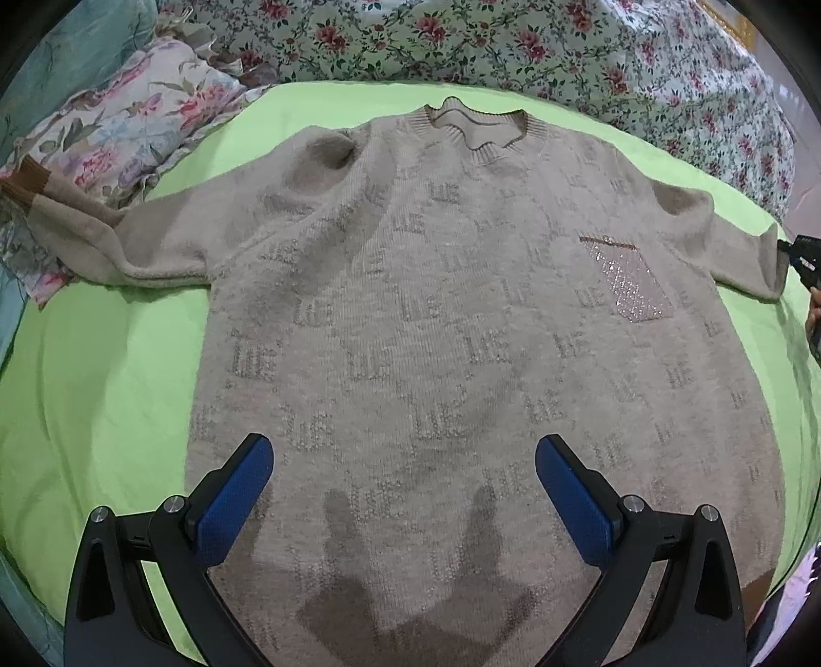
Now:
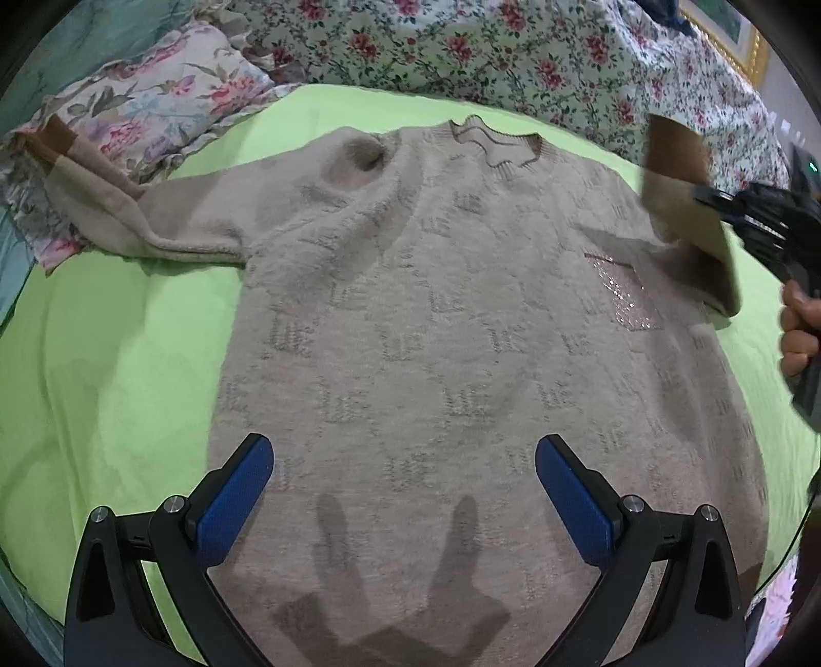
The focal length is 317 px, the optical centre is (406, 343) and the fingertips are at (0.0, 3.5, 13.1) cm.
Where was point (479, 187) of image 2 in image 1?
[458, 174]
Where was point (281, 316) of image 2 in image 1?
[242, 341]
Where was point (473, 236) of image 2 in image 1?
[451, 229]
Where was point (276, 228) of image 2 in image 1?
[239, 245]
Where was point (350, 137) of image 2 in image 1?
[314, 137]
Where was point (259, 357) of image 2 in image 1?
[224, 386]
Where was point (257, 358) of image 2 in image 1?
[222, 387]
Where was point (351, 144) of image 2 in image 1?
[315, 144]
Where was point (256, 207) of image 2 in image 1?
[225, 222]
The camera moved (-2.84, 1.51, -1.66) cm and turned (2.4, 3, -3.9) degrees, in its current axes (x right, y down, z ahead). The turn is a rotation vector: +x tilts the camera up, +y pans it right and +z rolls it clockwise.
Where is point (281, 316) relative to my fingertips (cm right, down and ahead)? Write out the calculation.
Same point in image 1: (242, 341)
Lens distortion: too large to triangulate
Estimated depth ≈ 18.0 cm
Right of the camera ≈ -7.5 cm
Down from the camera ≈ -1.7 cm
Offset = (right, down, depth) - fingertips = (-7.5, -1.7, 18.0) - (0.0, 3.5, 13.1) = (-7.5, -5.2, 4.9) cm
Is that point where the fingertips would close? no
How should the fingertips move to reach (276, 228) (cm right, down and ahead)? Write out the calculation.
Same point in image 1: (239, 245)
Lens distortion: too large to triangulate
Estimated depth ≈ 20.7 cm
Right of the camera ≈ -9.5 cm
Down from the camera ≈ -8.4 cm
Offset = (right, down, depth) - fingertips = (-9.5, -8.4, 20.7) - (0.0, 3.5, 13.1) = (-9.5, -11.9, 7.6) cm
Is that point where the fingertips would close? no
